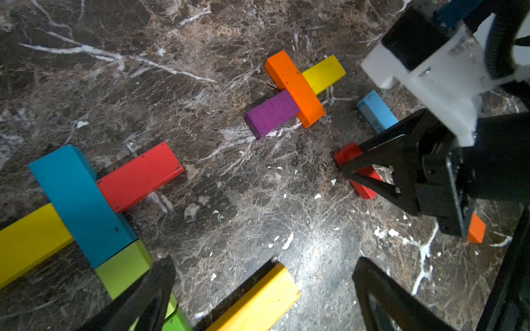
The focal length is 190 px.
Is the red block located at <140, 175> sitting left or right of the fingertips?
Answer: left
How far forward along the gripper's axis does the red block located at <140, 175> sit relative to the gripper's fingertips? Roughly is fine.
Answer: 7 cm
Q: in the end effector's frame, how should the end effector translate to align with the green block located at <124, 266>? Roughly is fine.
Answer: left 10 cm, down 4 cm
how far left or right do the fingers have to go to be in line with the blue block located at <79, 207>
Roughly is fine.
Answer: left 14 cm
